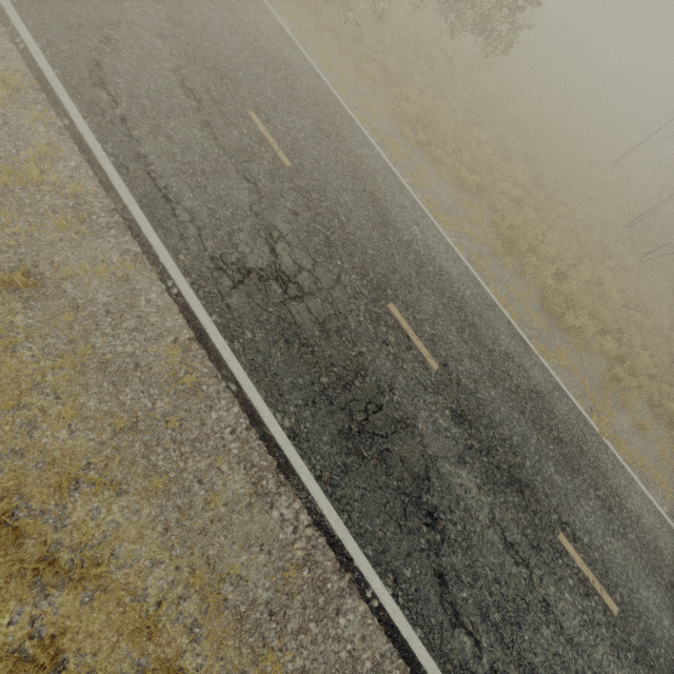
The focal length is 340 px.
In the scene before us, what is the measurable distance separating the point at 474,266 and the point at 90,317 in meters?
9.39

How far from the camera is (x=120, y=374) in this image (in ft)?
16.4

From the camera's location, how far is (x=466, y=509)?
6207mm

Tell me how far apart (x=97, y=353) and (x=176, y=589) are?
134 inches

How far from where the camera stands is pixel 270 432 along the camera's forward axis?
543 cm

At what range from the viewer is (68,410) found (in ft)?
14.8

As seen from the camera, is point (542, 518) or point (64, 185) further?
point (542, 518)

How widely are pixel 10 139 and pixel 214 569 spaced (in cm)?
771

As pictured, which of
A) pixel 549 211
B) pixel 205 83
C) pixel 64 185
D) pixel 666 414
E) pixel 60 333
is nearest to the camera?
pixel 60 333

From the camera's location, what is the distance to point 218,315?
5.85 metres

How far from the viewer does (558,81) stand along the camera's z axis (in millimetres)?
23469

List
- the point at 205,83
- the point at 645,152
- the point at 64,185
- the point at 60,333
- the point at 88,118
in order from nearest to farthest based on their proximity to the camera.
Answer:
the point at 60,333 < the point at 64,185 < the point at 88,118 < the point at 205,83 < the point at 645,152

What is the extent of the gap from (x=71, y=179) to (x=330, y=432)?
6329mm

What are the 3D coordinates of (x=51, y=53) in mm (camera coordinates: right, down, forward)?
(-5637, -5596, 6645)

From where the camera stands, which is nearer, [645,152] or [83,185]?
[83,185]

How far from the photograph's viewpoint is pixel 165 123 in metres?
7.04

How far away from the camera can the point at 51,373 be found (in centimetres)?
466

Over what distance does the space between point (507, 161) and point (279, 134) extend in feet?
33.5

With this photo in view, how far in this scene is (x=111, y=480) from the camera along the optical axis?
4.45 meters

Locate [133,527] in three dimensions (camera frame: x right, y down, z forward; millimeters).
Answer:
(-2634, 2457, 4355)

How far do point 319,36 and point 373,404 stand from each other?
13265 millimetres

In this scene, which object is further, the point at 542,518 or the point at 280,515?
the point at 542,518

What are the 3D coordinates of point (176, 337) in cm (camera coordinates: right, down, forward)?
(-264, 1, 555)
